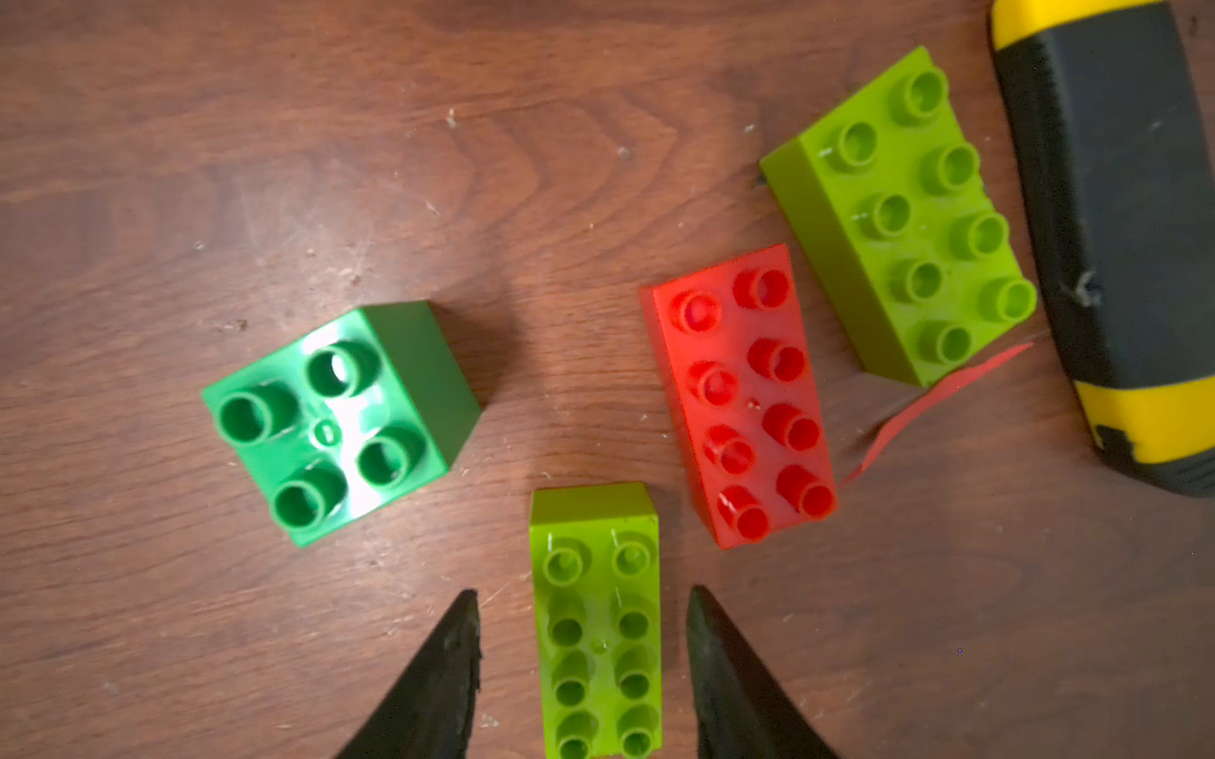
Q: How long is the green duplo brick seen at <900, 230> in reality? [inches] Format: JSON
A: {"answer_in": 2.3}
